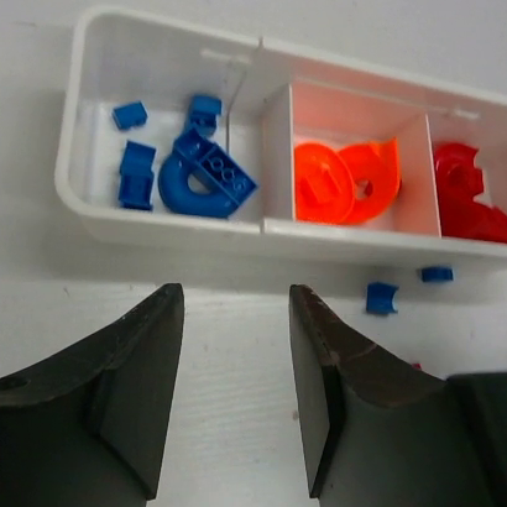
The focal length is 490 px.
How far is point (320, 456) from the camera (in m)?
0.087
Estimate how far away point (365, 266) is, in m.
0.289
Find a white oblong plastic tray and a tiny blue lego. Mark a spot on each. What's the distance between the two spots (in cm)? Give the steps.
White oblong plastic tray: at (287, 95), depth ≈ 25.3 cm
Tiny blue lego: at (127, 116), depth ≈ 25.5 cm
Difference in the image plane ≈ 8.5 cm
Depth difference = 25.5 − 25.3 = 0.2 cm
Total distance = √(difference in the image plane² + depth difference²) = √(8.5² + 0.2²) = 8.5 cm
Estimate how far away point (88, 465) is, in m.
0.066
